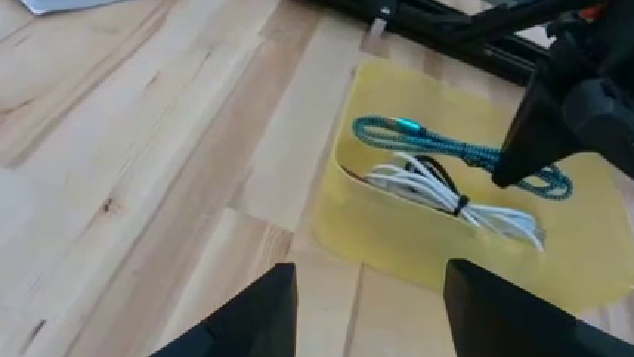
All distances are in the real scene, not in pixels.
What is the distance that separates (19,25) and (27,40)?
18 mm

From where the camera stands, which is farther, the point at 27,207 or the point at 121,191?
the point at 121,191

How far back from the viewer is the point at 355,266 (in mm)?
286

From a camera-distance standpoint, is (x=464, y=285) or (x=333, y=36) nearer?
(x=464, y=285)

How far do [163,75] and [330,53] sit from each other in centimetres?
15.7

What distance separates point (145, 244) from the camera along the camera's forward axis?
0.255 m

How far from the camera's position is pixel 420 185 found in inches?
11.82

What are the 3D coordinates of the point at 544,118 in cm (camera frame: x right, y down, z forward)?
(13.0, -3.4, 27.0)

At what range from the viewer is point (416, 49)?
1.626 ft

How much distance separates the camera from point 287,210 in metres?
0.300

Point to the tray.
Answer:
(398, 248)

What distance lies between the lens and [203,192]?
291mm

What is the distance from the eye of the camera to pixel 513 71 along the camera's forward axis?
0.502m

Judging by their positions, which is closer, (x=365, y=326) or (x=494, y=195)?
(x=365, y=326)

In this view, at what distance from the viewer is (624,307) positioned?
0.329m

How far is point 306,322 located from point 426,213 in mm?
85

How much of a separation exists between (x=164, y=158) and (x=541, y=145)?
0.228 meters

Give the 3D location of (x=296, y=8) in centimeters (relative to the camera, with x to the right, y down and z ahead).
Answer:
(-2.0, -16.8, 48.1)

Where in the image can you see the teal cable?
(441, 151)
